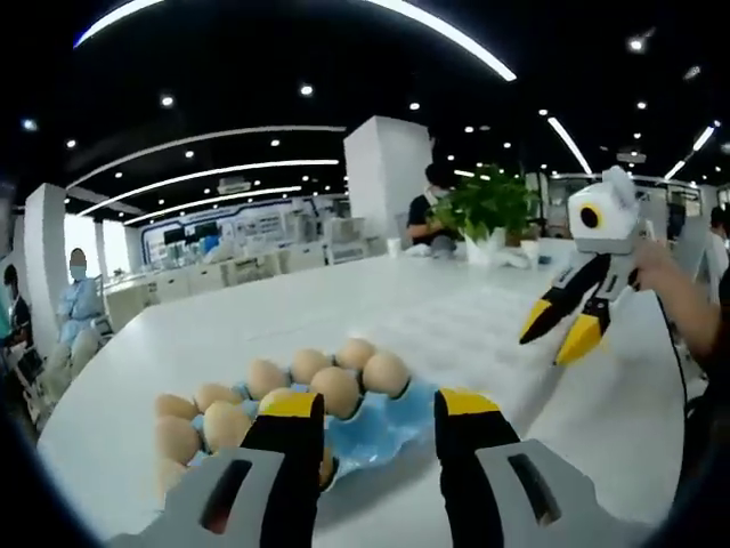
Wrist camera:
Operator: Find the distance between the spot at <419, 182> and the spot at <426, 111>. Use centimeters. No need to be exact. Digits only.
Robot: 131
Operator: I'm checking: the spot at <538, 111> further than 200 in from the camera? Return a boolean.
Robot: false
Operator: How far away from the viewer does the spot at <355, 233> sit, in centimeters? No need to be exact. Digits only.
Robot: 315
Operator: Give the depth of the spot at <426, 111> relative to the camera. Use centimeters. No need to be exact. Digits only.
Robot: 325
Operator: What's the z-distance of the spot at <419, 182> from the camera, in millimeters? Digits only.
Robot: 3551
